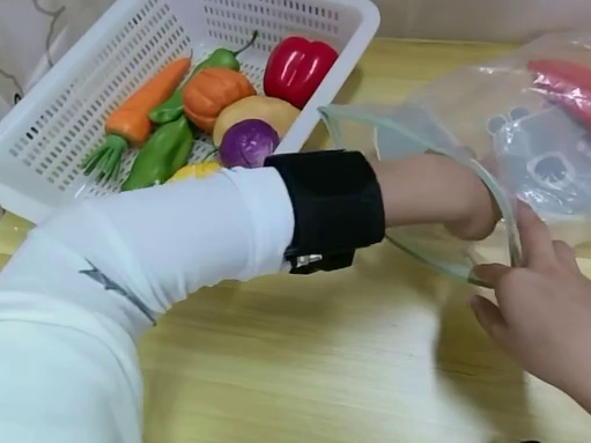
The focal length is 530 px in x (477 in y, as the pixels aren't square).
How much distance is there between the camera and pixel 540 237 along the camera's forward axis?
333 millimetres

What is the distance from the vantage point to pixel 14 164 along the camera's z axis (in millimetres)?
492

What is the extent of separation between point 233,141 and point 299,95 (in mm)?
111

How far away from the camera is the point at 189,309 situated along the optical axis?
486 millimetres

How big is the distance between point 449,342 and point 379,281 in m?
0.081

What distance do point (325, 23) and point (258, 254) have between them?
36.4 cm

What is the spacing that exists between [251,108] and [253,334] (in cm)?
23.3

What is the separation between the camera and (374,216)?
0.289m

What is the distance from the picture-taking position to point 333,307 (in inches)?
18.65

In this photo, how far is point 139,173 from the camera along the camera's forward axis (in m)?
0.517

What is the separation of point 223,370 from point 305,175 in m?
0.254

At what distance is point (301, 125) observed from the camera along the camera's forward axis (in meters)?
0.442

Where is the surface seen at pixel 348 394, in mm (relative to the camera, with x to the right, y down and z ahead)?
(44, 158, 444)

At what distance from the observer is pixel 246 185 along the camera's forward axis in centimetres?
27.3

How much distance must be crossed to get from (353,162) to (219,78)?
269 mm

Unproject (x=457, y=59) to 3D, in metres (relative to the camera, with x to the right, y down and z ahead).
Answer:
(0.181, -0.201, 0.582)

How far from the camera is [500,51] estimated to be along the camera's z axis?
0.578m

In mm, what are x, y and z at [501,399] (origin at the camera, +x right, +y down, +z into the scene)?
(163, 157, 426)
